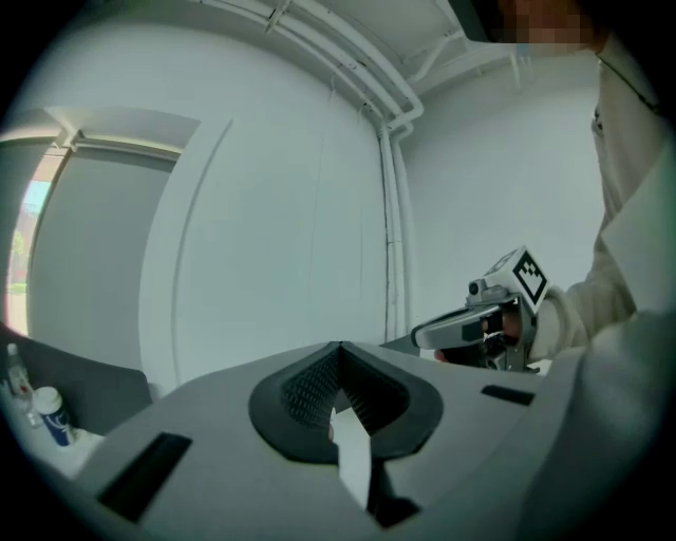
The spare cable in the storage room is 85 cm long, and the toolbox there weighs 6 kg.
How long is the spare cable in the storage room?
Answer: The spare cable is 85 cm long.
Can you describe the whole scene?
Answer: A wide, round-edged view shows a room with pale walls, white pipes running along the ceiling and down the corner, and a covered window on the left. A gripper with black textured fingers is in the foreground, and a person in light clothing on the right has a hand at a grey device topped by a cube with a black and white marker. A bottle and a blue and white container stand at the lower left.
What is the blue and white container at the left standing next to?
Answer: A clear bottle
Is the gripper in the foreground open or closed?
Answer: It looks closed, with the tips together.
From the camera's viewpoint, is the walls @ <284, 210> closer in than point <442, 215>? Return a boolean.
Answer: True
